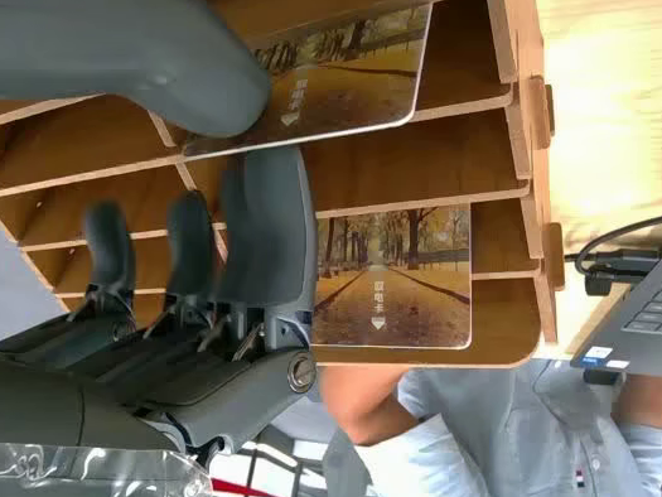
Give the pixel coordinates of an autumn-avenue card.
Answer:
(349, 68)

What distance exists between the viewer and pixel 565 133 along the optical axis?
0.927 feet

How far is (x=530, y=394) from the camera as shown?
62.3 cm

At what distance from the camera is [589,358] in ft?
1.601

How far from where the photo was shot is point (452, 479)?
53.2cm

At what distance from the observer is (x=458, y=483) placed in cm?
53.6

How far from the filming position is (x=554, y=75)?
0.827ft
